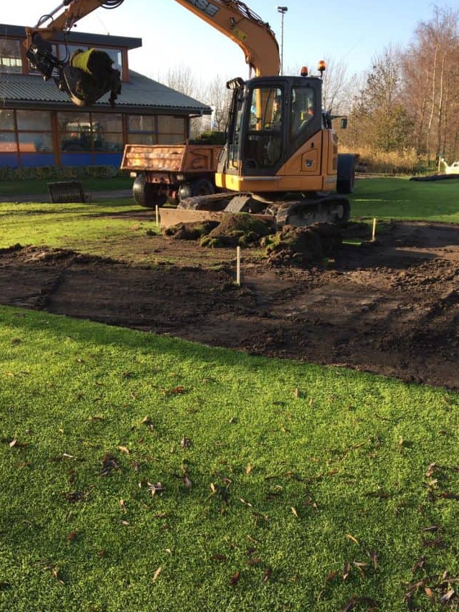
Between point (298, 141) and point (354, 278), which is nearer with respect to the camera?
point (354, 278)

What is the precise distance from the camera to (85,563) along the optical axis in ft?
8.50

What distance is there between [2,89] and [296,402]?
2664 cm

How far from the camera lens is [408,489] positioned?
313 centimetres

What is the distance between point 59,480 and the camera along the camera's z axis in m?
3.23

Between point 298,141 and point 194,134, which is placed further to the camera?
point 194,134

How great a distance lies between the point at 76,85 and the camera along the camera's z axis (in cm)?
1149

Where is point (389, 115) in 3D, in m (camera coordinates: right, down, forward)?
(10.63, -12.63, 37.56)

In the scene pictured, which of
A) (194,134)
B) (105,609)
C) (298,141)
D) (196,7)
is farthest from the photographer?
(194,134)

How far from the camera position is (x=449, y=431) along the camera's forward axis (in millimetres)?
3753

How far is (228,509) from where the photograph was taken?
9.75 ft

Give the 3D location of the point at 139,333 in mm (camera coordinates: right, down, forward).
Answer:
(-922, 282, 5754)

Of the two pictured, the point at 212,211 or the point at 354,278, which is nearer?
the point at 354,278

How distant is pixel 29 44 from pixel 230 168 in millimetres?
5366

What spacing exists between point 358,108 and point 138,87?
1783cm

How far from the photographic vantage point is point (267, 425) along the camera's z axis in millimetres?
3853

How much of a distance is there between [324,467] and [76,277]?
5.92 metres

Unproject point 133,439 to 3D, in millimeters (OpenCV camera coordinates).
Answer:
(-630, 878, 3682)

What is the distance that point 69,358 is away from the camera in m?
5.09

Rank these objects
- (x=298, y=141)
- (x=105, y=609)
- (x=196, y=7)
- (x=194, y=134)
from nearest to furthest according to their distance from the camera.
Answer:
(x=105, y=609) → (x=298, y=141) → (x=196, y=7) → (x=194, y=134)

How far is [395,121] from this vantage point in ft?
122

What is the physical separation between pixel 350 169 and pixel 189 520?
56.3 feet

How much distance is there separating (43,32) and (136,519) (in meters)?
13.4
